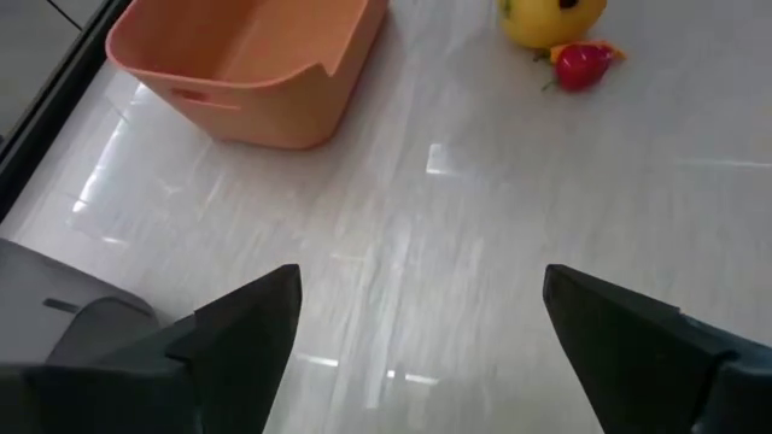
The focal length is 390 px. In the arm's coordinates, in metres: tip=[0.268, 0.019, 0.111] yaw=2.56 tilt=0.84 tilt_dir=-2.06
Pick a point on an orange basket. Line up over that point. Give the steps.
Orange basket: at (241, 60)
Where the gripper would land: (433, 356)
Error right in the picture ≈ -0.147 m
Error up in the picture ≈ 0.240 m
Picture right, in the arm's axes = (cos(yaw), sin(yaw)) = (cos(2.56), sin(2.56)) = (-0.836, 0.549)
Picture up, in the arm's axes = (-sin(yaw), cos(yaw)) = (-0.549, -0.836)
Move = error right × picture right + error up × picture up = -0.147 × (-0.836, 0.549) + 0.240 × (-0.549, -0.836) = (-0.009, -0.281) m
New position = tip + move = (0.268, 0.019) + (-0.009, -0.281) = (0.259, -0.262) m
Distance to move = √((-0.009)² + (-0.281)²) = 0.281 m
Lined up to begin with (within 0.02 m)? 0.281 ≥ 0.02, so no
